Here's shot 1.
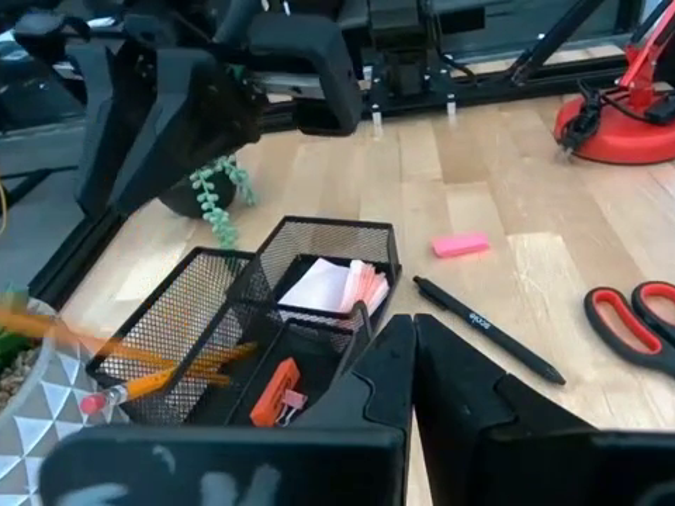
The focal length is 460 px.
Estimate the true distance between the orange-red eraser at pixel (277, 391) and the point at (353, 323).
Around 6.8 centimeters.

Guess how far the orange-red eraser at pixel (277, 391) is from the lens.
Around 30.7 centimeters.

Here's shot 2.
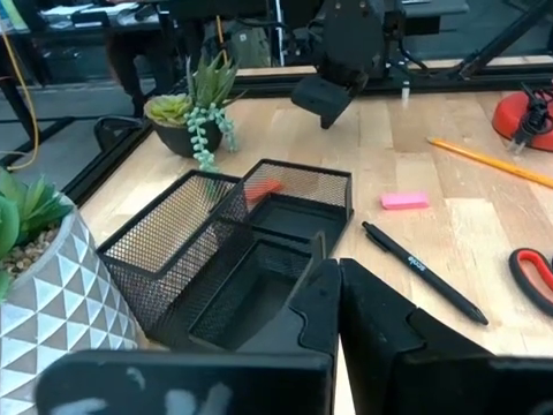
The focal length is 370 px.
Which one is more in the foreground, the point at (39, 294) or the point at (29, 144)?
The point at (39, 294).

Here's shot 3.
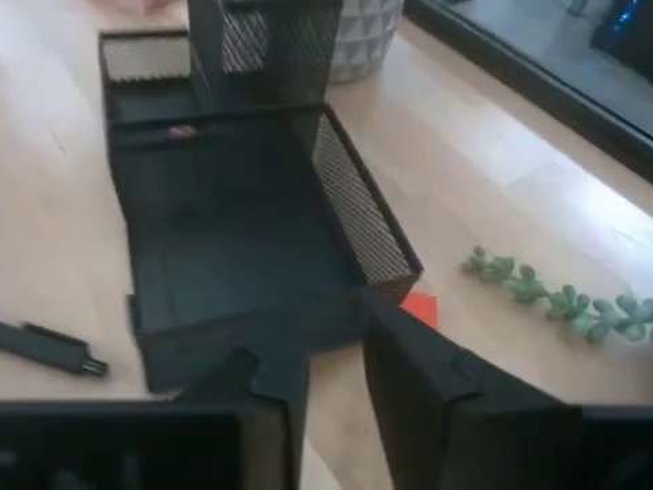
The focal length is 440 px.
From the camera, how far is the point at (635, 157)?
Around 31.6 centimeters.

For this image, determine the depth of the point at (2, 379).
Around 16.2 centimeters.

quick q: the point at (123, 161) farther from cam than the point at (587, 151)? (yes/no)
No.

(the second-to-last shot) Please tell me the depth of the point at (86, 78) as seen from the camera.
Around 352.7 centimeters.

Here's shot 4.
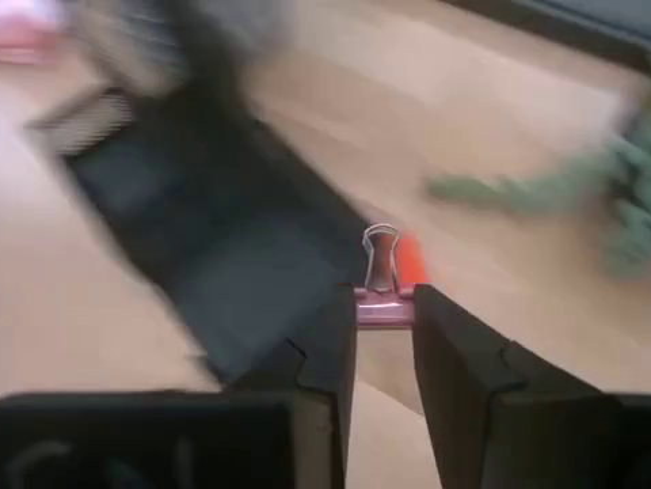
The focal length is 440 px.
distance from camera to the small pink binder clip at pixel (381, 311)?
Around 9.4 centimeters.

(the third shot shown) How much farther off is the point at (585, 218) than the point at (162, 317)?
Around 9.2 centimeters.

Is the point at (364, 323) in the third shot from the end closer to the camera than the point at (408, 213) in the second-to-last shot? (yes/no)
Yes.

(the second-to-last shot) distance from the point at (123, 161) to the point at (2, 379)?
Around 10.5 centimeters.

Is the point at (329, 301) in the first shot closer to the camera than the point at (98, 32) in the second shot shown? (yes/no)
Yes.

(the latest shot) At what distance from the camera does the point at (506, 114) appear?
Around 30.8 centimeters.

